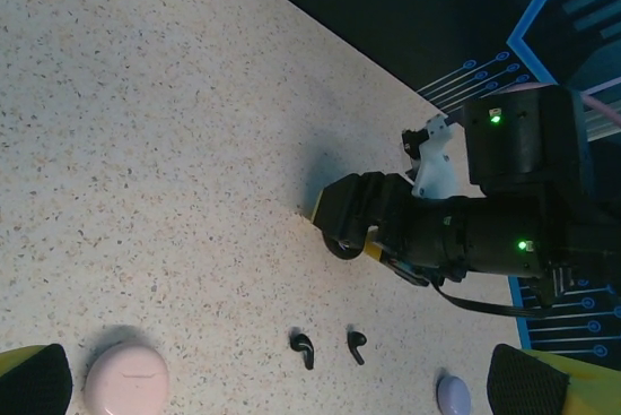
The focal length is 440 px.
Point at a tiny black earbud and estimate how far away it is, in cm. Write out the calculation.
Position in the image: (302, 344)
Opposite edges: (293, 335), (313, 361)
Apparent size = sqrt((313 - 293)^2 + (361 - 335)^2) = 33 px
Physical size ≈ 2.8 cm
Depth = focal length * physical size / apparent size = 440 * 2.8 / 33 = 37.3 cm
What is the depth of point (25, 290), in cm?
24.6
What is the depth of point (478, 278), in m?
0.65
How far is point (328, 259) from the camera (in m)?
0.43
